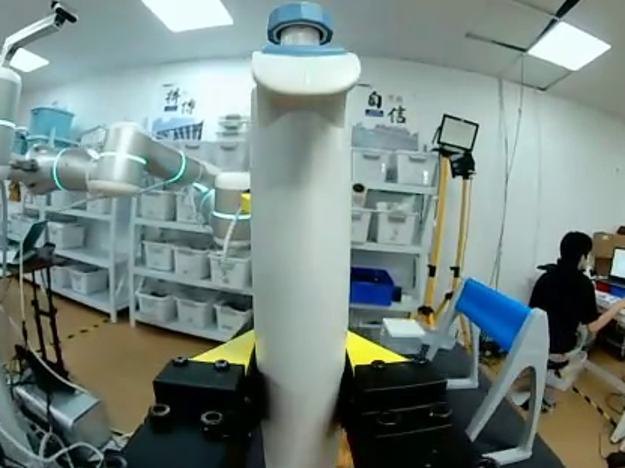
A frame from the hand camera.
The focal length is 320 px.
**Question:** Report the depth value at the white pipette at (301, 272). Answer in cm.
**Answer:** 7.7 centimeters.

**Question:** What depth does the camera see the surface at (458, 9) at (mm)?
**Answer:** 1627 millimeters.

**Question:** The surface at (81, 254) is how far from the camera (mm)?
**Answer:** 2464 millimeters.

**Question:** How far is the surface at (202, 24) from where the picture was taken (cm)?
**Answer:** 207.7 centimeters.

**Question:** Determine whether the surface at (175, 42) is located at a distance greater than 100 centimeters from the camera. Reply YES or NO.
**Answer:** YES.

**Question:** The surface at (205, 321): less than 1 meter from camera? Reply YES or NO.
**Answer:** NO.

